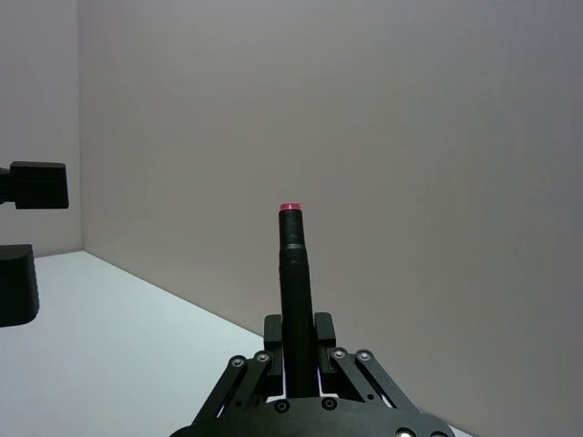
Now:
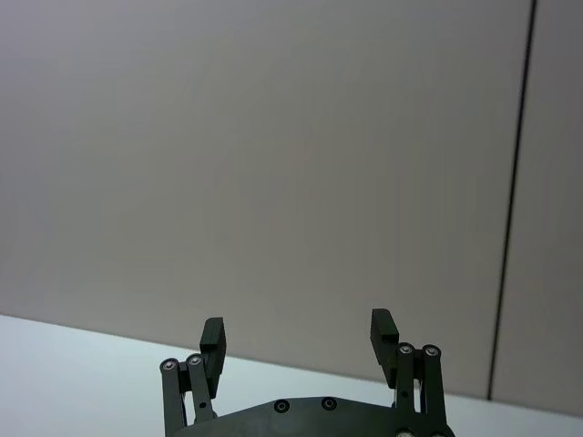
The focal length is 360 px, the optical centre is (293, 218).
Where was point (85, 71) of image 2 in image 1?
[225, 17]
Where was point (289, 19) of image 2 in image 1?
out of view
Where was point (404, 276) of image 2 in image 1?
[537, 288]
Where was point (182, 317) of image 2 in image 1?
[261, 284]
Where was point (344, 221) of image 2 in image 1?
[474, 210]
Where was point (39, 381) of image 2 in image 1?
[116, 310]
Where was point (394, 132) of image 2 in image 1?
[567, 112]
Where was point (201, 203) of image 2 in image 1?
[310, 166]
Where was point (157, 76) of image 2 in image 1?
[296, 27]
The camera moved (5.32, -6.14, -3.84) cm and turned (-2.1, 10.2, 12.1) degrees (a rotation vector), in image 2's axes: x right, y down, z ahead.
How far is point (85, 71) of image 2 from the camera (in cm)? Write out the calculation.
In image 1: (225, 17)
Lens distortion: small
With the camera's turn undone = (225, 17) rotated by (2.1, -10.2, -12.1) degrees = (107, 13)
Shift in y = 13 - 71 = -58 px
Pixels from centre = 13 - 218 = -205 px
Depth = (focal length · move down - pixels from centre · move ahead) / shift = (360 · (-6.14) - (-205) · (-3.84)) / (-58) = (-2210.4 - 787.2) / (-58) = -2997.6 / (-58) = 51.7 cm
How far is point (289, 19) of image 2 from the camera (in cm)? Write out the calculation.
In image 1: out of view, so can't triangulate
Estimated depth ≈ 41.5 cm
